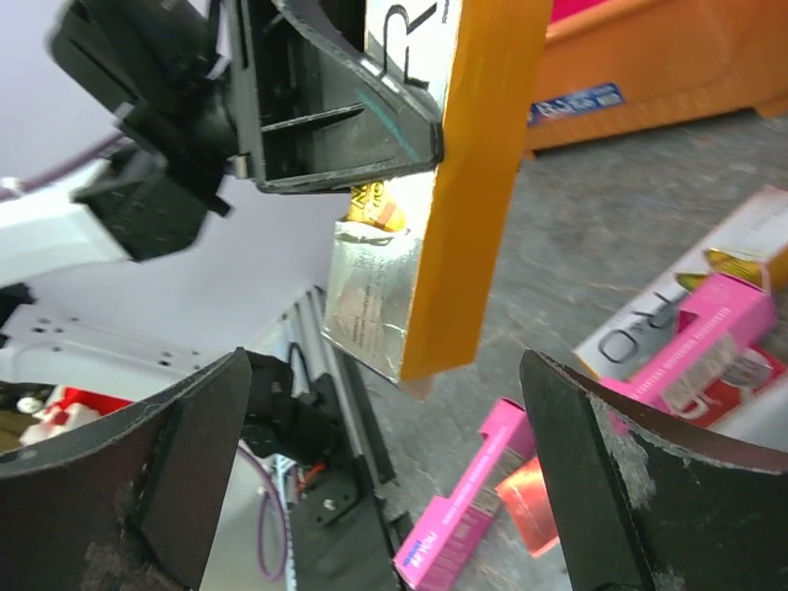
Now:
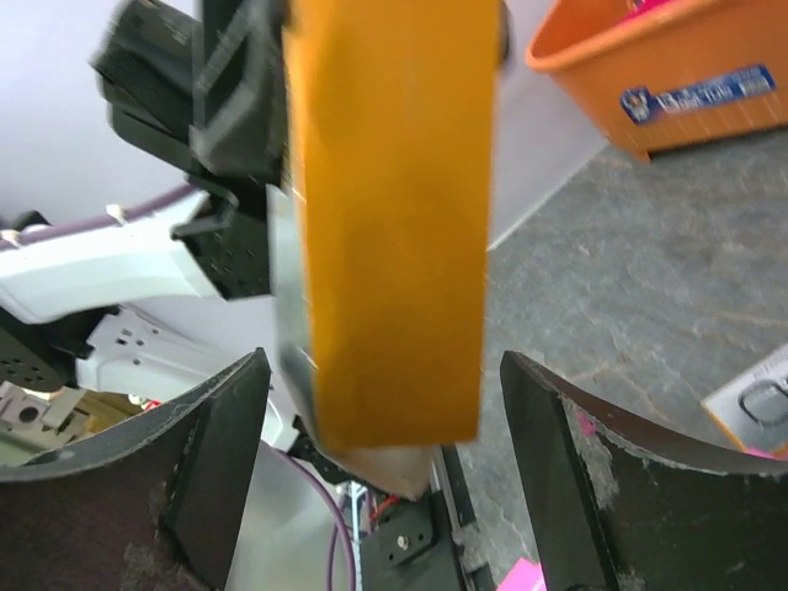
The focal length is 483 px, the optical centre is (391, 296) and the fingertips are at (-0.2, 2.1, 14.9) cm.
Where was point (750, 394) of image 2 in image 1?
[606, 341]
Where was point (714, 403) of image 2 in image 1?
[582, 351]
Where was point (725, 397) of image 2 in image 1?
[589, 345]
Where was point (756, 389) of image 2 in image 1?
[610, 337]
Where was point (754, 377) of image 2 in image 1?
[609, 328]
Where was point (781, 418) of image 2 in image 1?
[627, 355]
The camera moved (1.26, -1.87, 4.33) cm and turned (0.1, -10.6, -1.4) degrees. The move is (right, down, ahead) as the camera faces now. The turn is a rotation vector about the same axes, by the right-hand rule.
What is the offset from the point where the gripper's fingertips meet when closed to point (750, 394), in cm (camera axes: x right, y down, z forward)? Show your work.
Match in image 1: (606, 341)
Lens distortion: small
With the camera's turn undone = (606, 341) rotated by (-0.1, 10.6, 1.4) degrees = (723, 354)
Disparity in y = 354 - 394 = -40 px
Pixels from centre = 354 - 296 = 58 px
Depth = (focal length * move down - pixels from centre * move ahead) / disparity = (483 * (-1.87) - 58 * 4.33) / (-40) = (-903.21 - 251.14) / (-40) = -1154.35 / (-40) = 28.9 cm
Right of the camera ≈ 21.8 cm
Down from the camera ≈ 5.9 cm
Offset = (right, down, depth) - fingertips = (21.8, 5.9, 28.9) - (-0.2, 2.1, 14.9) = (22.0, 3.8, 14.0) cm
Between the fingers? no
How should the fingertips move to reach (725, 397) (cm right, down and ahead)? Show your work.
Match in image 1: (589, 345)
Lens distortion: small
With the camera's turn undone = (589, 345) rotated by (-0.1, 10.6, 1.4) degrees = (702, 357)
Disparity in y = 357 - 397 = -40 px
Pixels from centre = 357 - 296 = 61 px
Depth = (focal length * move down - pixels from centre * move ahead) / disparity = (483 * (-1.87) - 61 * 4.33) / (-40) = (-903.21 - 264.13) / (-40) = -1167.34 / (-40) = 29.2 cm
Right of the camera ≈ 20.5 cm
Down from the camera ≈ 6.2 cm
Offset = (right, down, depth) - fingertips = (20.5, 6.2, 29.2) - (-0.2, 2.1, 14.9) = (20.7, 4.1, 14.3) cm
Between the fingers? no
